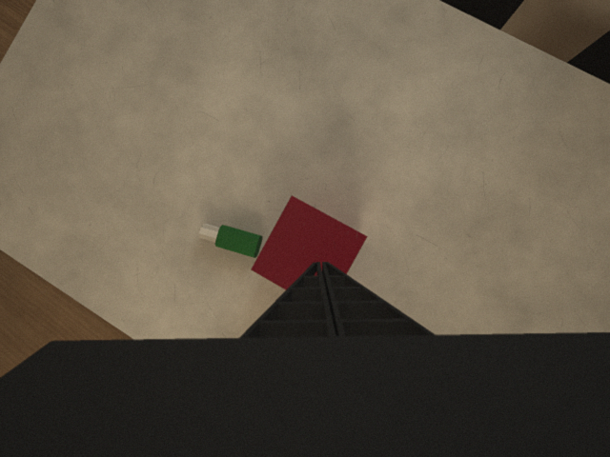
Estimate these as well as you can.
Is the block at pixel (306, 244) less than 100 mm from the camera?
No

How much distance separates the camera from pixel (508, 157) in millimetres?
Approx. 237 mm

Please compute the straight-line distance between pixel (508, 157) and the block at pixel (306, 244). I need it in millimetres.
Approx. 173 mm

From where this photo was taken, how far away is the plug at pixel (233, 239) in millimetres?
Approx. 239 mm

